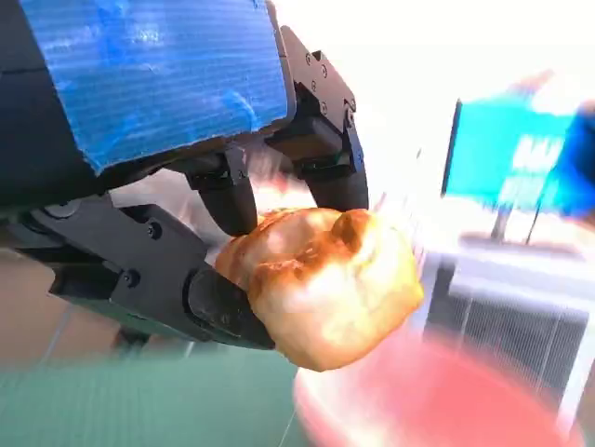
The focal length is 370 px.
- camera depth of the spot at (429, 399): 325 mm.
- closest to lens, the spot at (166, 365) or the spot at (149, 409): The spot at (149, 409).
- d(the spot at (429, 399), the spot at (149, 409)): 259 mm.
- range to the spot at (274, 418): 349 mm.
